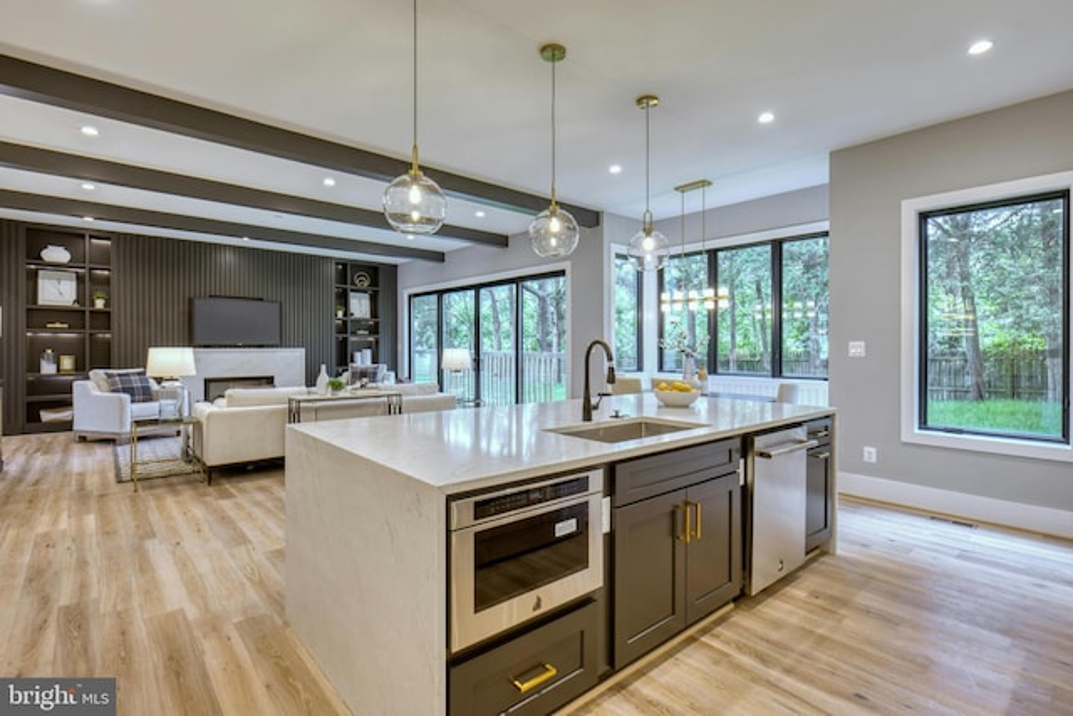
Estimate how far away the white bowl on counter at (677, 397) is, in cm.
306.4
